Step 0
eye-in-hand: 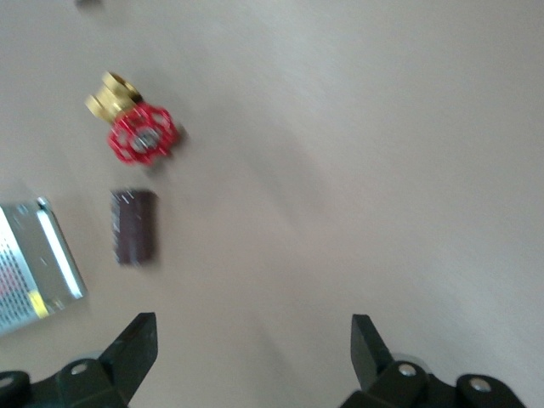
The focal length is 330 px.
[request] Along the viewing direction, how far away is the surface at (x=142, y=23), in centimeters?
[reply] approximately 27.1 centimeters
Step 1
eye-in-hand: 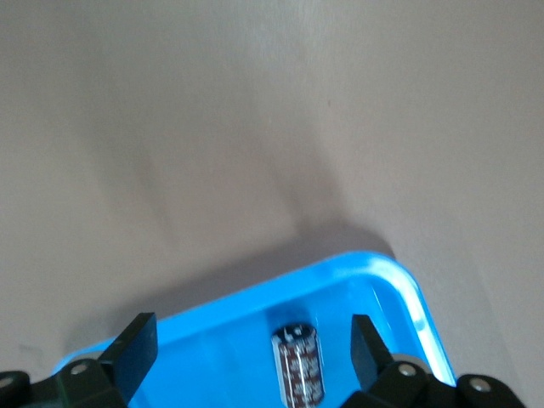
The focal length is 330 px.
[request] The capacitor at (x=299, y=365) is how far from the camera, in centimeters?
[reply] approximately 20.3 centimeters
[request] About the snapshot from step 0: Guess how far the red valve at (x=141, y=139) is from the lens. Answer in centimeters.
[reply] approximately 24.2 centimeters
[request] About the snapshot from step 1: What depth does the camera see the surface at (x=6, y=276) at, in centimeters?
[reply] approximately 25.5 centimeters
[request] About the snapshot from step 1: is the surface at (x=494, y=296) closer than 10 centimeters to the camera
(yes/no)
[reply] no
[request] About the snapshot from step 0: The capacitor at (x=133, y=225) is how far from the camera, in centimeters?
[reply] approximately 26.6 centimeters
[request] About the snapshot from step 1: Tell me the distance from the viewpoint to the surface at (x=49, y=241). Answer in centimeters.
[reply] approximately 24.7 centimeters
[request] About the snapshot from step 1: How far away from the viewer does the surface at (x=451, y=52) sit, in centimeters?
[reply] approximately 19.9 centimeters
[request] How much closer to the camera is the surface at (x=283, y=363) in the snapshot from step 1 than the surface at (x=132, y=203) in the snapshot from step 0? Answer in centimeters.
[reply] 6.1 centimeters
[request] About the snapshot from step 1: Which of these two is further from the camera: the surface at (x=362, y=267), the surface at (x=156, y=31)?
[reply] the surface at (x=156, y=31)
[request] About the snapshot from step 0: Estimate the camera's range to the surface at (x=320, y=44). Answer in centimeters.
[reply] approximately 24.3 centimeters
